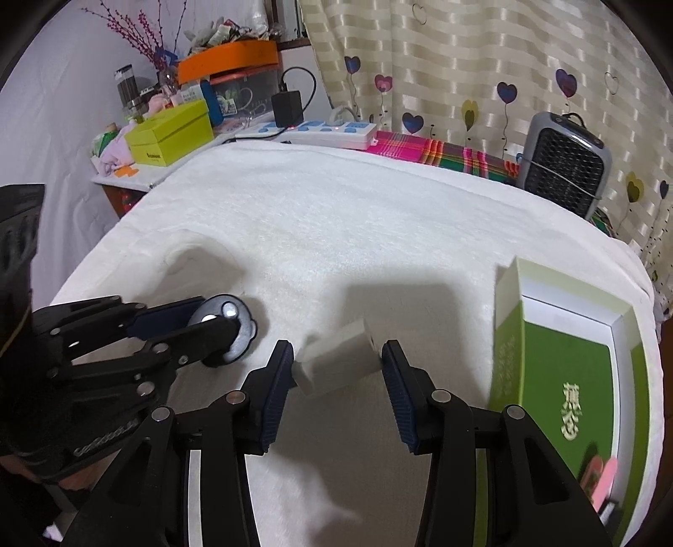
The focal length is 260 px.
Is the surface at (223, 371) at less than 8 cm from the camera? Yes or no?
Answer:
no
More than 40 cm between the camera and the surface at (352, 199)? Yes or no?
Answer:
no
Find the distance between the surface at (115, 269) and the camera. Measure in cm. Digits only.
Answer:
21.5
Under 10 cm from the camera, the surface at (536, 184)? Yes or no?
Answer:
no
